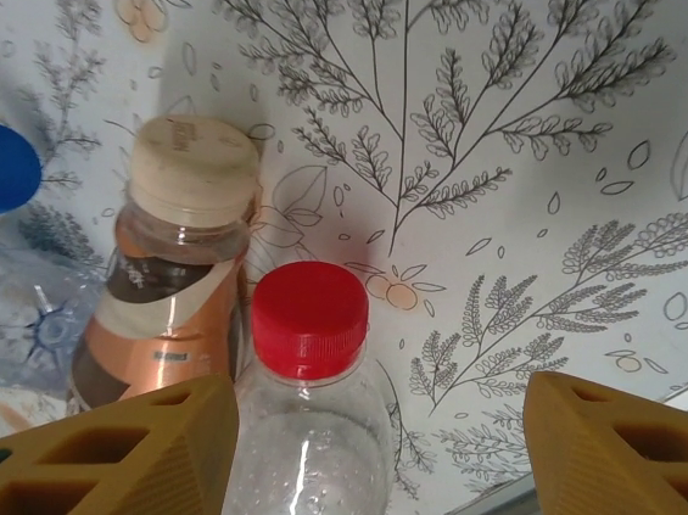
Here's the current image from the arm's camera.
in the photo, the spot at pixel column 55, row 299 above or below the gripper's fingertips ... above
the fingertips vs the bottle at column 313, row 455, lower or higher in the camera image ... higher
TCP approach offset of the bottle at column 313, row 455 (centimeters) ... 3
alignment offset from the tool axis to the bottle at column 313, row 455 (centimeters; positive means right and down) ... [-2, 5]
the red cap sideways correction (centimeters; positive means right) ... -2
